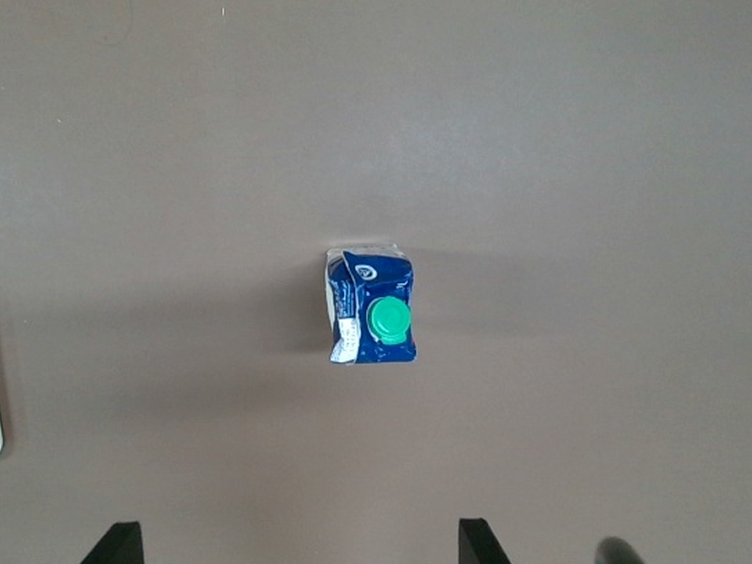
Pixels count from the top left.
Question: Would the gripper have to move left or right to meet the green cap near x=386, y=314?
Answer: Right

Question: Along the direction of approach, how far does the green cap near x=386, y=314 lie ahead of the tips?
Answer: Approx. 23.8 cm

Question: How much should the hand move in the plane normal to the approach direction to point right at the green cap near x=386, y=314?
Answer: Right: 5.0 cm and up: 4.7 cm

